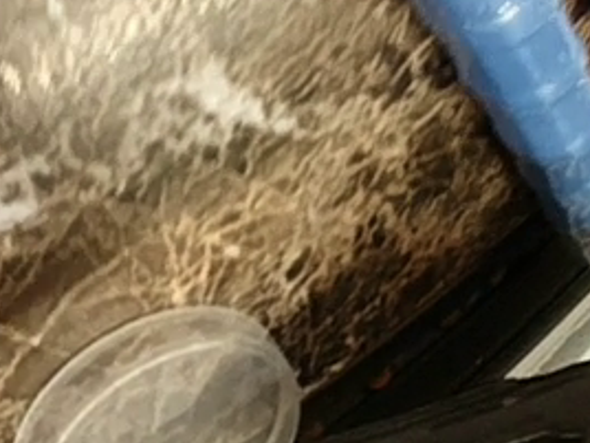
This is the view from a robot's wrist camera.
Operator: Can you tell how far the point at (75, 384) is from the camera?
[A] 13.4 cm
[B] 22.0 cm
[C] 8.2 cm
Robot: [A] 13.4 cm
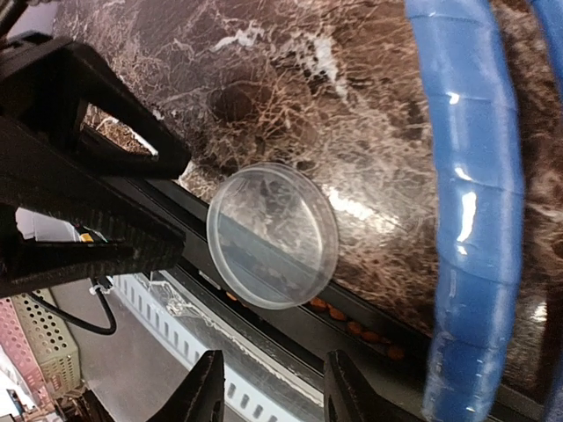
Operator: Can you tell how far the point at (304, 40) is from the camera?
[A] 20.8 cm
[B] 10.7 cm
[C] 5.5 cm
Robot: [B] 10.7 cm
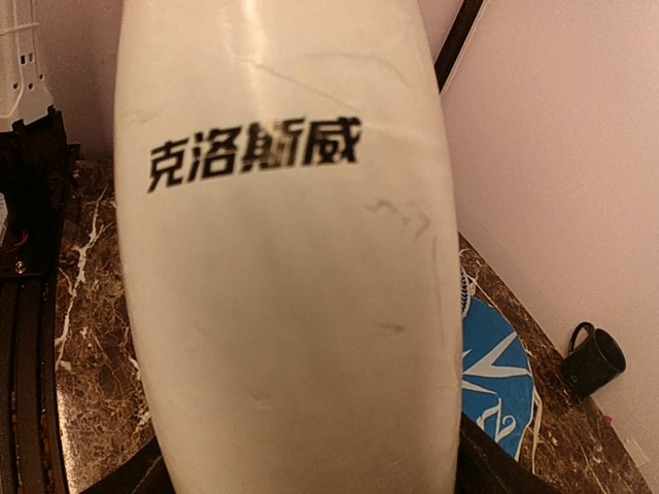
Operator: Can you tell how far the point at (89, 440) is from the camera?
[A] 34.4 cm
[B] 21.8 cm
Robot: [B] 21.8 cm
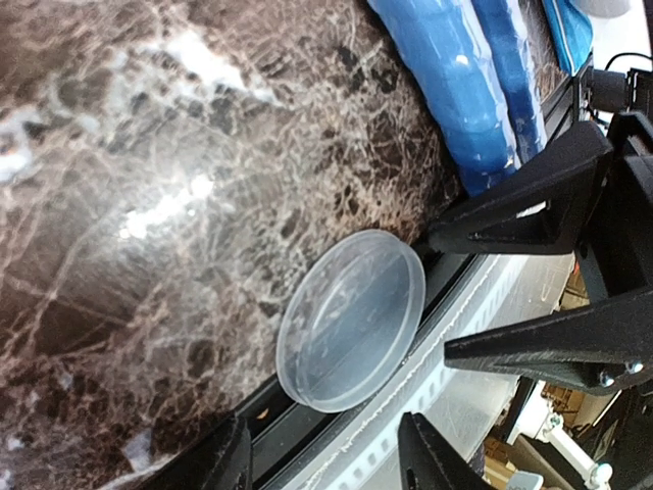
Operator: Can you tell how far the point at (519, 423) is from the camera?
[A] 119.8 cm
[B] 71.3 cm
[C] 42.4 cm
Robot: [B] 71.3 cm
